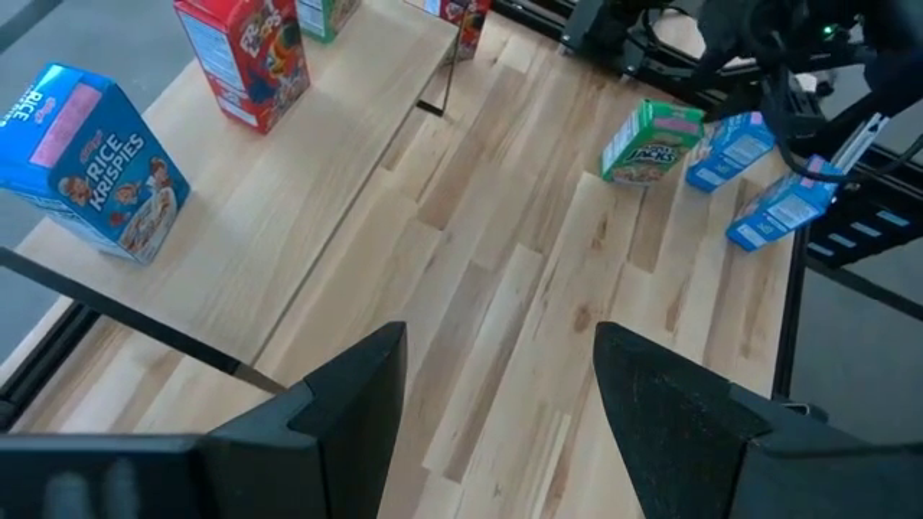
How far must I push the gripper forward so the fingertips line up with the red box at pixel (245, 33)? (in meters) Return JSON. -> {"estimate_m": 0.260}
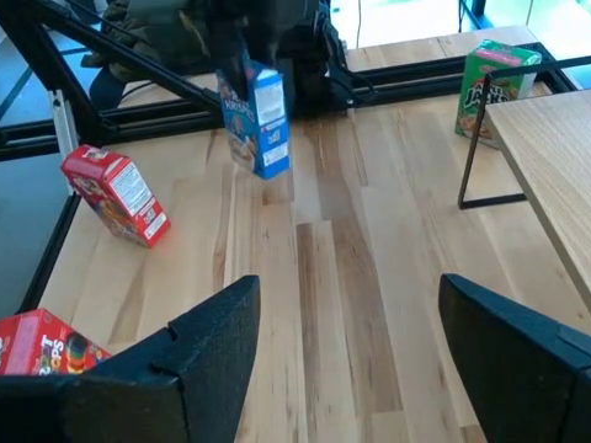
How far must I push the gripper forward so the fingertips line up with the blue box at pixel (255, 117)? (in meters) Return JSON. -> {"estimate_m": 0.354}
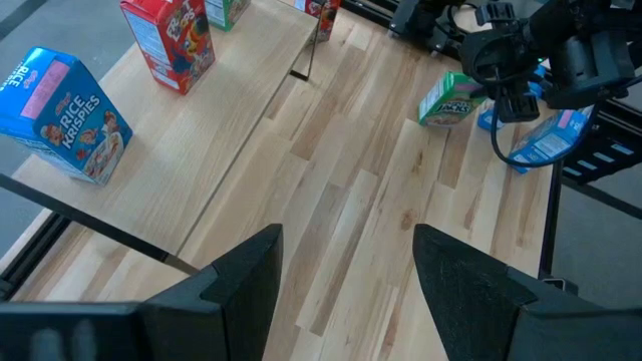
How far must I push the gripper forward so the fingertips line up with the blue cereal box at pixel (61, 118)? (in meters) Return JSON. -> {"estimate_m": 0.178}
